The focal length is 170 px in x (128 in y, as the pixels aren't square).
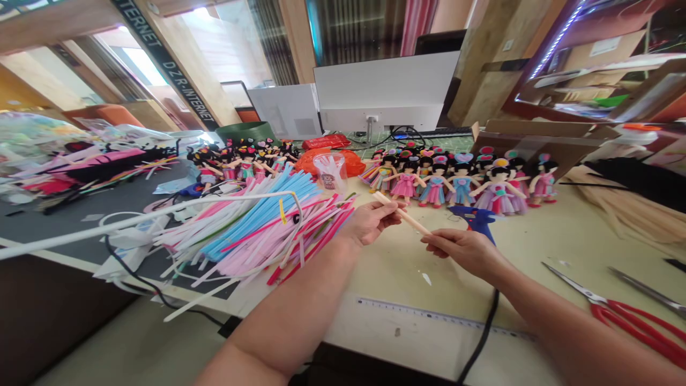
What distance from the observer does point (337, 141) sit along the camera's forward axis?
838 millimetres

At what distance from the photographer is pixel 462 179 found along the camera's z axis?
0.402 meters

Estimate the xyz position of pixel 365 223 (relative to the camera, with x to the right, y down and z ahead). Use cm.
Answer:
(3.8, 6.5, 27.2)

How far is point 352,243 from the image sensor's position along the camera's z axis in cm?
27.2

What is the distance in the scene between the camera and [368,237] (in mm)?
285

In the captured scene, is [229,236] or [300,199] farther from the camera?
[300,199]

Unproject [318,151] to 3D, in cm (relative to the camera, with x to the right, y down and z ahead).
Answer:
(-9.1, -21.7, 65.3)

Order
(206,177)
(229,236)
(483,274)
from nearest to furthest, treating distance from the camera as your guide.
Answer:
(483,274), (229,236), (206,177)

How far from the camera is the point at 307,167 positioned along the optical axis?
1.846 ft

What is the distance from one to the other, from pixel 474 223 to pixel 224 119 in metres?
4.196

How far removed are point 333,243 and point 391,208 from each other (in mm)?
128

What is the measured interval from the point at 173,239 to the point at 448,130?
3.872 feet

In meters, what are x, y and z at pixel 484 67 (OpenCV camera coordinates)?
(1.244, -1.457, 1.460)

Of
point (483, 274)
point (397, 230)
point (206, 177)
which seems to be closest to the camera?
point (483, 274)

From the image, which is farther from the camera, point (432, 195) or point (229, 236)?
point (432, 195)

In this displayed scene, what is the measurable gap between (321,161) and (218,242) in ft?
1.099

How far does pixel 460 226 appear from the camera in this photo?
37.4cm

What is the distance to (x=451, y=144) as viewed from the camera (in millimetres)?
770

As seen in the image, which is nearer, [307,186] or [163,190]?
[307,186]

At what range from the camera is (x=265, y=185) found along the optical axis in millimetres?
466

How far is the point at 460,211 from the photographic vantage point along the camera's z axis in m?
0.354

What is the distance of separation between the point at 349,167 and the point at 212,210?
0.412 meters

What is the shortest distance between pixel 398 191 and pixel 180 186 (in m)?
0.811
